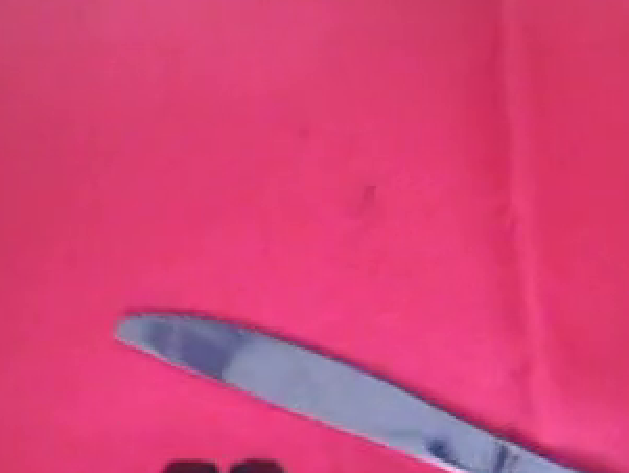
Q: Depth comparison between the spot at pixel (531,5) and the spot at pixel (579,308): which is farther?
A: Measured from the camera, the farther of the spot at pixel (531,5) and the spot at pixel (579,308) is the spot at pixel (531,5).
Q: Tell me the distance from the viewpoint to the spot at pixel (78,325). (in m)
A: The spot at pixel (78,325) lies at roughly 0.266 m from the camera.
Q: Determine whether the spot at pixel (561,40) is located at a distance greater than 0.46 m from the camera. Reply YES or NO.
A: NO
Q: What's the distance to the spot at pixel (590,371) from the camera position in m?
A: The distance from the camera to the spot at pixel (590,371) is 0.255 m.
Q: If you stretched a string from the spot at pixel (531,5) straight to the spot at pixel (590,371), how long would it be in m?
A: The estimated distance from the spot at pixel (590,371) to the spot at pixel (531,5) is 0.111 m.
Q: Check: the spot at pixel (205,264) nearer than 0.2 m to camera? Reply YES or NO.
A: NO
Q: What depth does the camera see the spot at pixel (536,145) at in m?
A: The spot at pixel (536,145) lies at roughly 0.285 m from the camera.
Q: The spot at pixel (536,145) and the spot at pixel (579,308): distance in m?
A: In the real scene, the spot at pixel (536,145) and the spot at pixel (579,308) are separated by 0.048 m, point to point.
